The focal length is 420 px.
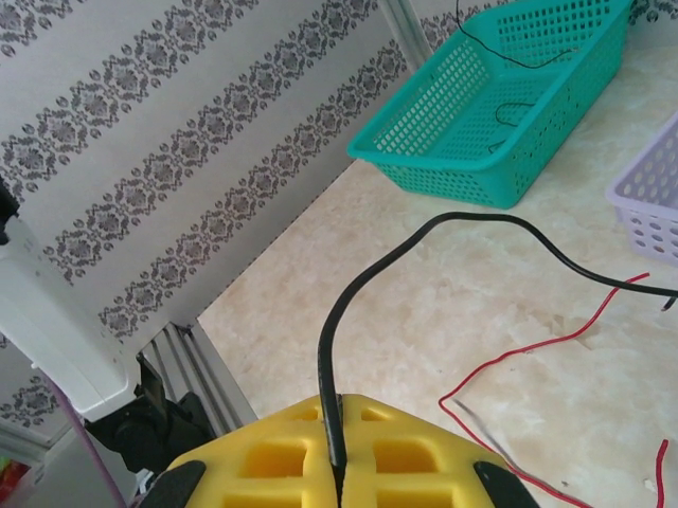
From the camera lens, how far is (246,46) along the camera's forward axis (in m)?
0.696

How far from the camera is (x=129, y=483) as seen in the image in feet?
1.815

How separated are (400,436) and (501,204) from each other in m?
0.467

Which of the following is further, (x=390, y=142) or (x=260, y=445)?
(x=390, y=142)

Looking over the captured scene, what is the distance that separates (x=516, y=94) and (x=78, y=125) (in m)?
0.664

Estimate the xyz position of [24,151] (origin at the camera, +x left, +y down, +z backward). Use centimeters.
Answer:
(44.6, -15.1, -58.4)

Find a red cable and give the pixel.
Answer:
[506, 355]

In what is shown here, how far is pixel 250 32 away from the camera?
69.3cm

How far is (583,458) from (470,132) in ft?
1.591

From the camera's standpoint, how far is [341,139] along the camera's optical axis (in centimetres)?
84.6

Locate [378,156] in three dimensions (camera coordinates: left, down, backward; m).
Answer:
(-0.051, -0.132, -0.537)

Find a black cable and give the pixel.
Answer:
(443, 217)

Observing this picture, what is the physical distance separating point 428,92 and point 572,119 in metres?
0.223

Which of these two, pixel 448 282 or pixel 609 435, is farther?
pixel 448 282

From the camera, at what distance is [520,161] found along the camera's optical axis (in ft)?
1.504

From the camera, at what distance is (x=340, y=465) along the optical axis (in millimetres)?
68

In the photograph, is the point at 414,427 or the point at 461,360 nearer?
the point at 414,427

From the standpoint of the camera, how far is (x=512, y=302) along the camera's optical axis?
0.418 m

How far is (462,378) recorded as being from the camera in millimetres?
393
